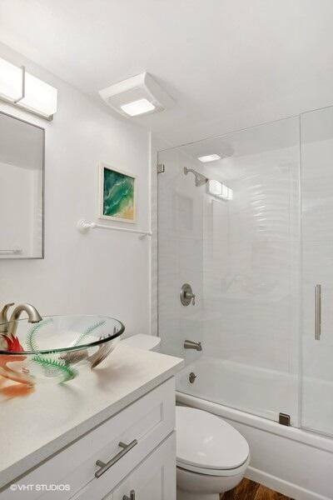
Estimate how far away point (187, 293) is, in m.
2.24
